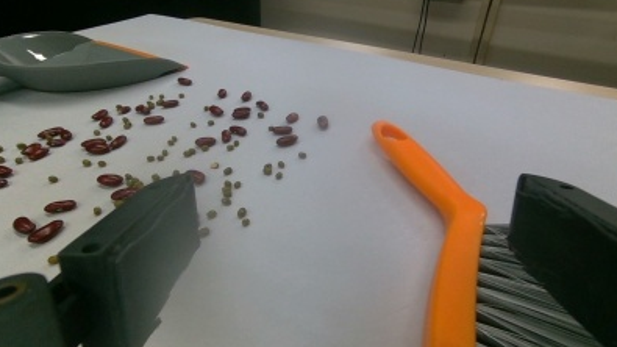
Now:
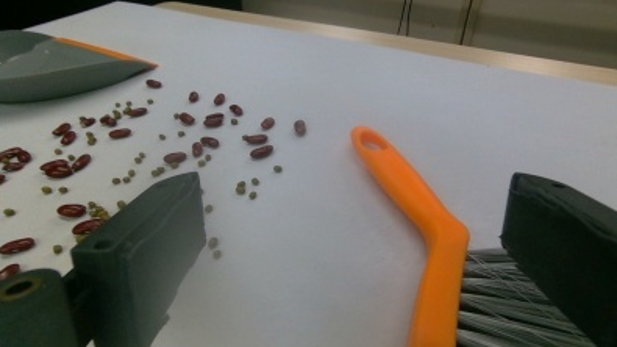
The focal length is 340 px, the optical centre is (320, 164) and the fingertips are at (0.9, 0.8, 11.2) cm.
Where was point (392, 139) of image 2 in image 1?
[411, 133]
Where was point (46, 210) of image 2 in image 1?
[86, 178]
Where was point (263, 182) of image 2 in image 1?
[288, 165]
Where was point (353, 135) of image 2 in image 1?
[374, 127]
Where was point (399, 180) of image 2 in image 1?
[418, 165]
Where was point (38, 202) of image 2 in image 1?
[79, 172]
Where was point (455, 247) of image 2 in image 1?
[473, 224]
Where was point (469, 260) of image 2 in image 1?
[488, 233]
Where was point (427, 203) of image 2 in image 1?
[446, 185]
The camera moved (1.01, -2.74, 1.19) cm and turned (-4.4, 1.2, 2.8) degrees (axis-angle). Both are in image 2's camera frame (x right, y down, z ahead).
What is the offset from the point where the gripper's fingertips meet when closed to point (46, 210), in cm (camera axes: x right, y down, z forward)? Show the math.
Same point in image 1: (86, 178)
Lens distortion: small
With the camera's turn undone = (86, 178) rotated by (4.4, -1.2, -2.8) degrees = (76, 164)
Disparity in y = 164 - 210 = -46 px
Pixels from centre = 164 - 164 = 0 px
Depth = (focal length × move down - pixels from centre × move ahead) / disparity = (340 × (-2.74) - 0 × 1.19) / (-46) = (-931.6 - 0) / (-46) = -931.6 / (-46) = 20.3 cm
Right of the camera ≈ -16.6 cm
Down from the camera ≈ 2.8 cm
Offset = (right, down, depth) - fingertips = (-16.6, 2.8, 20.3) - (0.9, 0.8, 11.2) = (-17.5, 2.0, 9.1) cm
Would the fingertips close on that exact spot? no
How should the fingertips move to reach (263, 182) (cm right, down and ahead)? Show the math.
Same point in image 1: (288, 165)
Lens distortion: small
With the camera's turn undone = (288, 165) rotated by (4.4, -1.2, -2.8) degrees = (280, 141)
Disparity in y = 141 - 182 = -41 px
Pixels from centre = 141 - 164 = -23 px
Depth = (focal length × move down - pixels from centre × move ahead) / disparity = (340 × (-2.74) - (-23) × 1.19) / (-41) = (-931.6 - (-27.37)) / (-41) = -904.23 / (-41) = 22.1 cm
Right of the camera = (x - centre x) × depth / focal length = (263 - 320) × 22.1 / 340 = -3.7 cm
Down from the camera = (y - centre y) × depth / focal length = (182 - 164) × 22.1 / 340 = 1.2 cm
Offset = (right, down, depth) - fingertips = (-3.7, 1.2, 22.1) - (0.9, 0.8, 11.2) = (-4.6, 0.4, 10.9) cm
Would the fingertips close on that exact spot? no
